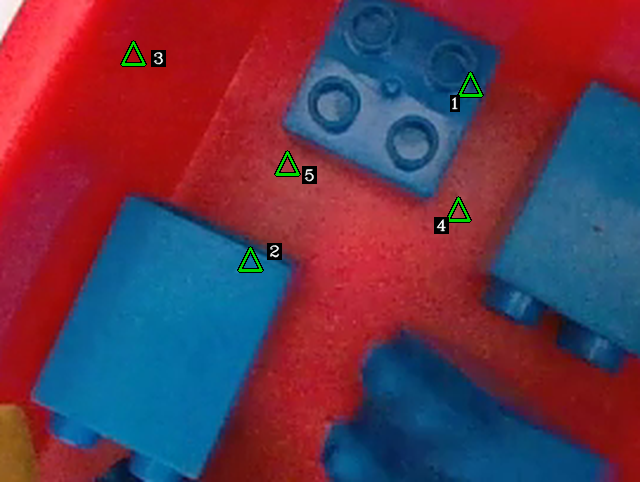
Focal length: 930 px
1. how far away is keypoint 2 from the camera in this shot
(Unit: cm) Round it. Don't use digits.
Sixteen centimetres.
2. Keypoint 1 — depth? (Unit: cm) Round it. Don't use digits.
Seventeen centimetres.
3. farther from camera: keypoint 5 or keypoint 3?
Keypoint 5.
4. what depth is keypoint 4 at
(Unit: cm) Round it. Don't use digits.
Nineteen centimetres.
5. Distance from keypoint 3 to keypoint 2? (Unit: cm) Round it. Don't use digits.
Four centimetres.
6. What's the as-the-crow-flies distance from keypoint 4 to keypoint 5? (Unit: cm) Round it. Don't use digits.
Four centimetres.
